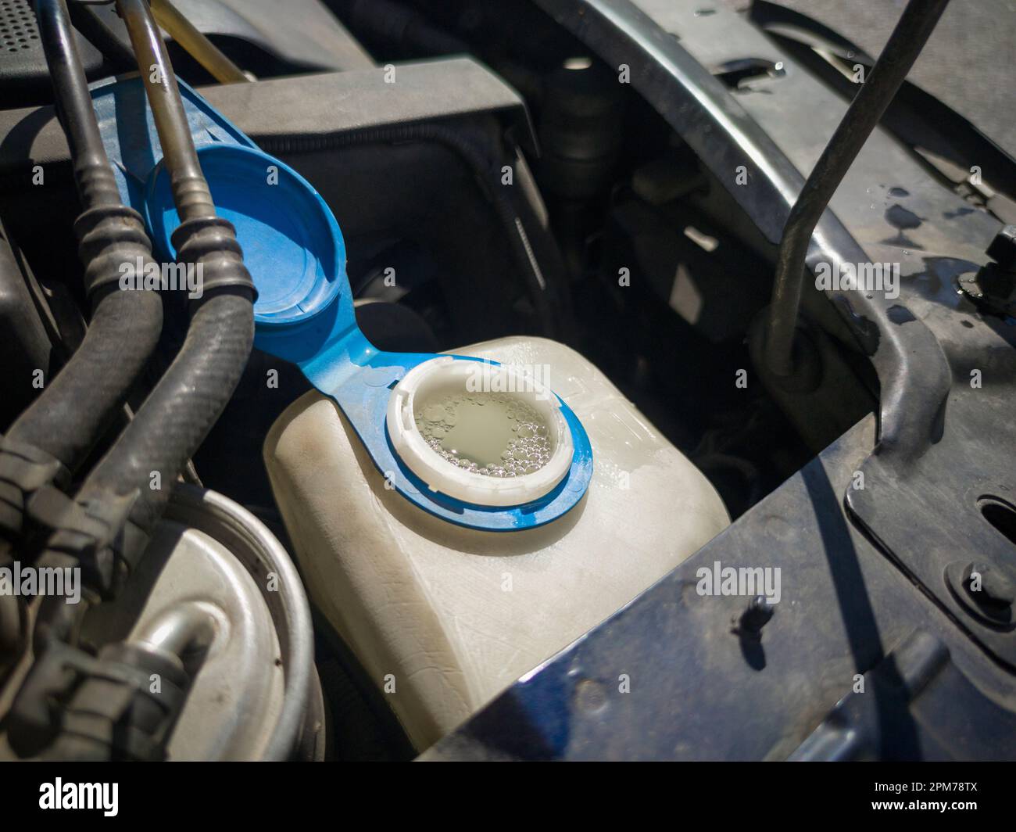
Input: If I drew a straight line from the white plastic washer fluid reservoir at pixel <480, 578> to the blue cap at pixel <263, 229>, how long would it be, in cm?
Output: 12.3 centimeters
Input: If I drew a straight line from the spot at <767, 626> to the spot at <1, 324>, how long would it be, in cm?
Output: 19.7 centimeters
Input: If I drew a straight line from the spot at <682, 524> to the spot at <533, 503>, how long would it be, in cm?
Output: 4.4 centimeters
